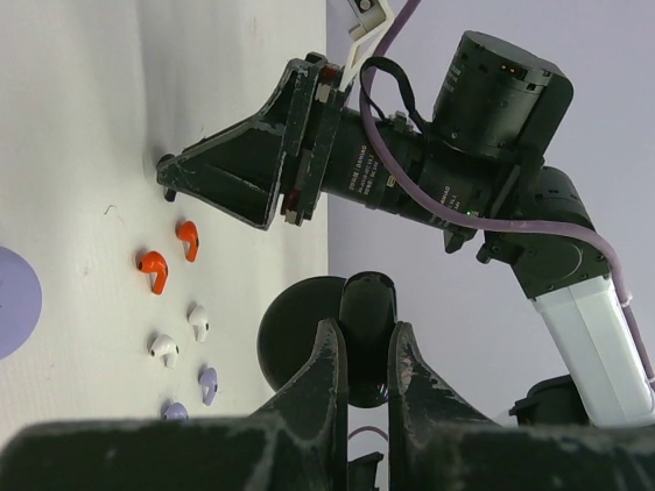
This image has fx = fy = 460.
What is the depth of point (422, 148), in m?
0.28
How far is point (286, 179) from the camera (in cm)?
27.7
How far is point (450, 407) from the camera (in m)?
0.08
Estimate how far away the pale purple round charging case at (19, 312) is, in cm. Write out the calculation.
True span ≈ 3.8 cm
Edges: (19, 256), (19, 347)
Span in pixels = 347 - 256 = 91 px
Depth = focal length × true span / span in pixels = 460 × 3.8 / 91 = 19.2 cm
